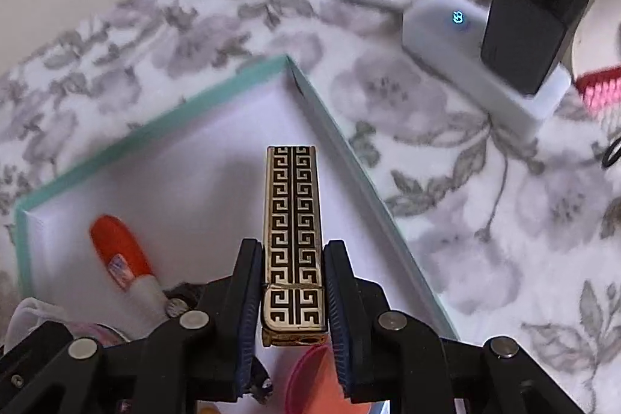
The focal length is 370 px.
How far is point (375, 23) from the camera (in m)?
0.262
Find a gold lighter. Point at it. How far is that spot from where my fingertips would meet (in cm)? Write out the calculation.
Where the fingertips would meet: pixel (291, 255), depth ≈ 12.9 cm
Gold lighter: pixel (293, 305), depth ≈ 9.8 cm
Ahead = object depth - fingertip depth = 9.8 - 12.9 = -3.1 cm
Right of the fingertips ≈ 0.0 cm
Down from the fingertips ≈ 0.6 cm
Total distance = √(ahead² + right² + down²) = √((-3.1)² + 0.0² + 0.6²) = 3.2 cm
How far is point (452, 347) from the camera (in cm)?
7.0
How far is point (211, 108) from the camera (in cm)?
23.6
